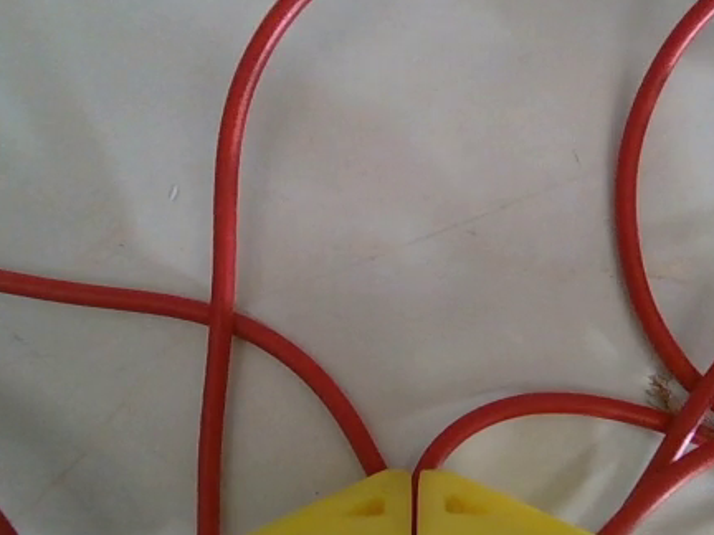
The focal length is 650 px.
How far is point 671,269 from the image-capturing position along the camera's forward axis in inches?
3.88

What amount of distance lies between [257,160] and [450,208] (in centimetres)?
3.1

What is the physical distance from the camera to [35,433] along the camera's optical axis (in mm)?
100

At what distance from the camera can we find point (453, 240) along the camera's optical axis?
10.0cm

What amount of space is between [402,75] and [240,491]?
0.068 m

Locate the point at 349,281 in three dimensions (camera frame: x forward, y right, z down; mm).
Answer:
(100, -1, 2)

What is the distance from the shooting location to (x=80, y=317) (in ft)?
0.330

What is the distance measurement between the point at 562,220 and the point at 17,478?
91 mm

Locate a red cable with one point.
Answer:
(227,202)

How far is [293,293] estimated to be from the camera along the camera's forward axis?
10.0cm

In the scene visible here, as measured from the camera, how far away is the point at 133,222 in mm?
101

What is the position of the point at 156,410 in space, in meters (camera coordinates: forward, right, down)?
(0.099, -0.030, 0.021)

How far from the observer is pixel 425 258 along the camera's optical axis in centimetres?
10.0

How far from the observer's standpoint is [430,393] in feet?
0.323

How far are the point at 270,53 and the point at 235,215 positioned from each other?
2.6 centimetres
